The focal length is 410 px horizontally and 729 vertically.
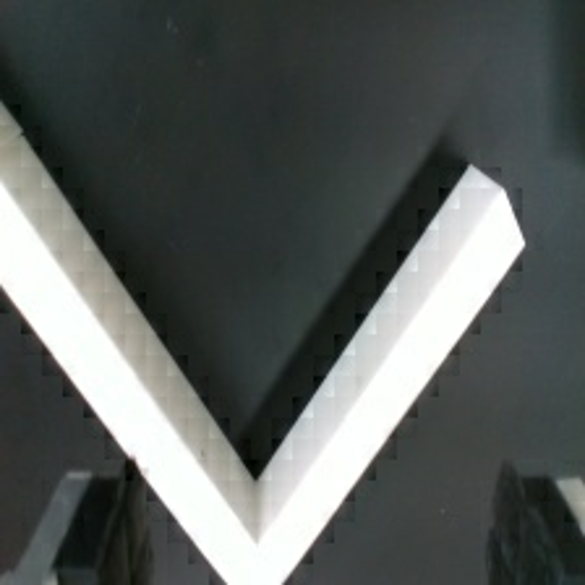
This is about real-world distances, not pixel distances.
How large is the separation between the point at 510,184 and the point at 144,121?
0.610ft

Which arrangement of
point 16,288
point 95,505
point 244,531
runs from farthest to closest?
point 244,531 > point 16,288 > point 95,505

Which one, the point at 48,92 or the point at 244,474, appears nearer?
the point at 48,92

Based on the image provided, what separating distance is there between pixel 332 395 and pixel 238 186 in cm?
7.9

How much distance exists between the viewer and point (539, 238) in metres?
0.229

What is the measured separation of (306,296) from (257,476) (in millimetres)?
67

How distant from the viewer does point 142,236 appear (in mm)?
201

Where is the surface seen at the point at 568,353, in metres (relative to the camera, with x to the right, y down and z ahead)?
(0.162, 0.022, 0.247)

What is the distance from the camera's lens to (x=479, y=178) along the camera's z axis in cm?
20.4

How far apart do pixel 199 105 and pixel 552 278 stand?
199 millimetres

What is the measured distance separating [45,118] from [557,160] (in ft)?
0.832

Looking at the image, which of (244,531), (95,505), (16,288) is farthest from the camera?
(244,531)

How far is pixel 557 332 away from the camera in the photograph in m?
0.243

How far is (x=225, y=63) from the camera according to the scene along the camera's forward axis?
190 mm

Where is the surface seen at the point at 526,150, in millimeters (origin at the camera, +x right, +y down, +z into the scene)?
(120, -41, 217)

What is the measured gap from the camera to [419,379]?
204mm

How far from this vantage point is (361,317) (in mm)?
224

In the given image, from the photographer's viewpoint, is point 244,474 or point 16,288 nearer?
point 16,288

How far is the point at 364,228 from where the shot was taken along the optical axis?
21.5cm

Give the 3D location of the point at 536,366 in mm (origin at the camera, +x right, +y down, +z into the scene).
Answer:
(142, 26, 246)

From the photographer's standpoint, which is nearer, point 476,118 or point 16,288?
point 16,288

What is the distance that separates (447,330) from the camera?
0.199m

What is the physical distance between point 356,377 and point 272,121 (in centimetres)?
8.4
